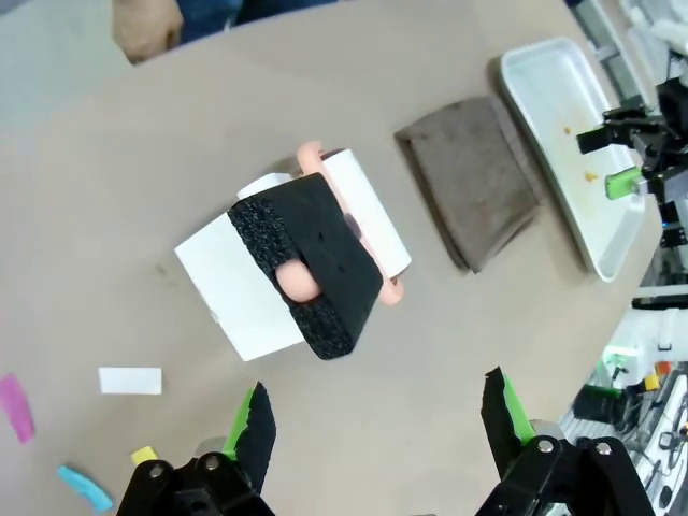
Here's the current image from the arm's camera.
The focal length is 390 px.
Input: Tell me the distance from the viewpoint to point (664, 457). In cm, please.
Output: 74.7
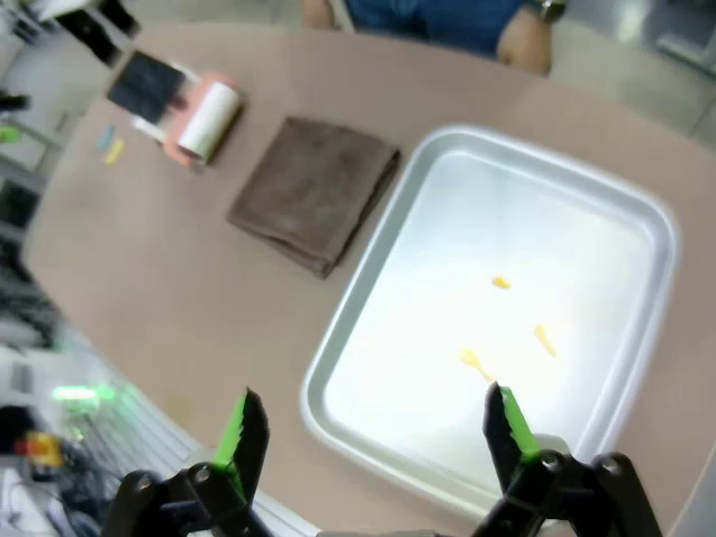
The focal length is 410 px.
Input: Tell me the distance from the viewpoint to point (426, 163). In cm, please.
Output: 43.5
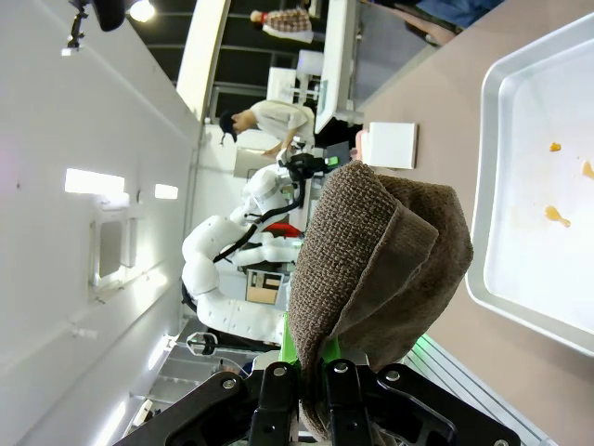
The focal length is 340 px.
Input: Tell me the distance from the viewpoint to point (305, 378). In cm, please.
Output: 11.0
